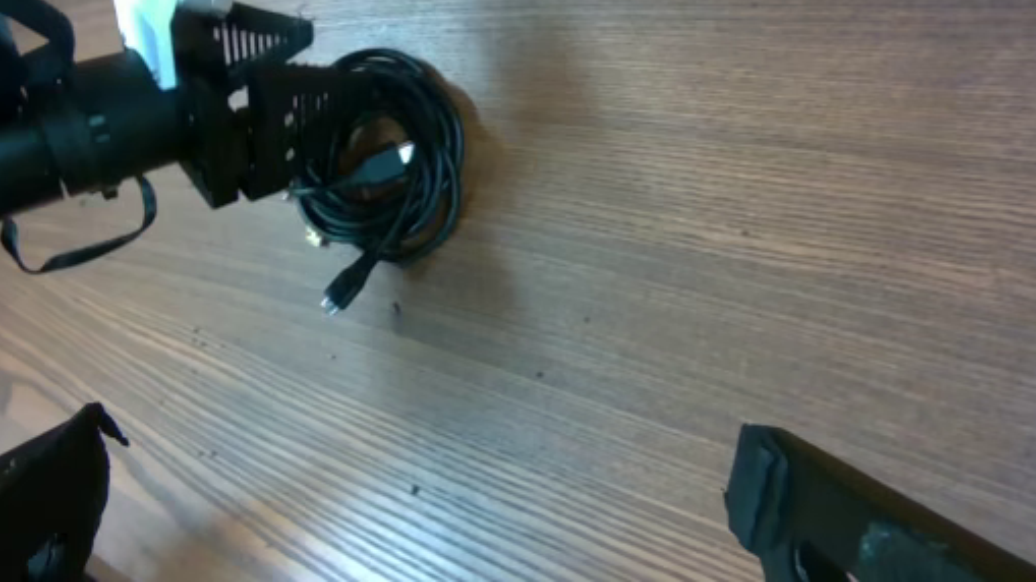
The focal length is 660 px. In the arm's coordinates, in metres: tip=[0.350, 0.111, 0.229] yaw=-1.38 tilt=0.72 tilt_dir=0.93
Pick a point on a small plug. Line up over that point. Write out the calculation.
Small plug: pixel (342, 289)
Spot straight below the gripper: (698, 328)
Gap right in the image ≈ -0.185 m
Gap up in the image ≈ 0.013 m
Image right, in the arm's axes = (cos(yaw), sin(yaw)) = (cos(-1.38), sin(-1.38)) = (0.190, -0.982)
Image up, in the arm's axes = (-sin(yaw), cos(yaw)) = (0.982, 0.190)
Move = gap right × image right + gap up × image up = -0.185 × (0.190, -0.982) + 0.013 × (0.982, 0.190) = (-0.022, 0.184) m
Target = tip + move = (0.350, 0.111) + (-0.022, 0.184) = (0.328, 0.295) m
Length of the move = √((-0.022)² + 0.184²) = 0.185 m
Lined up before moving (within 0.02 m)? 0.185 ≥ 0.02, so no
